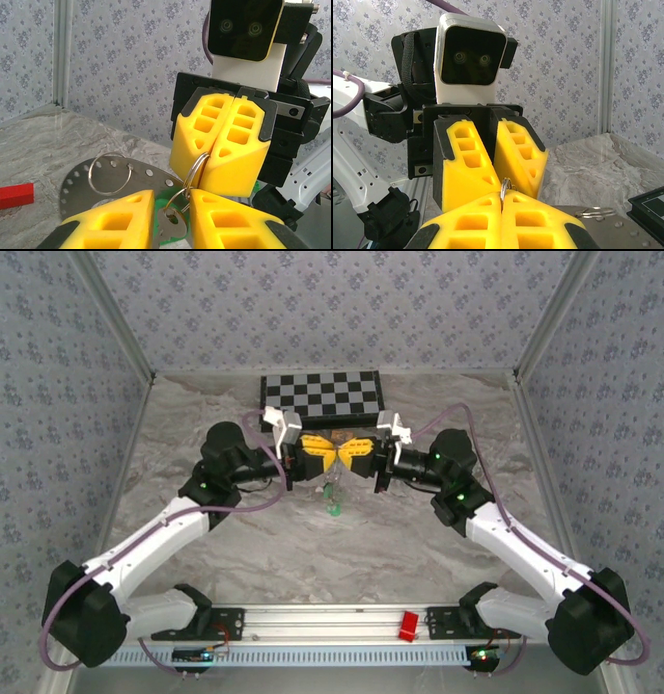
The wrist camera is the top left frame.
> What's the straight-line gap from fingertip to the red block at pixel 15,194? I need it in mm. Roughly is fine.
426 millimeters
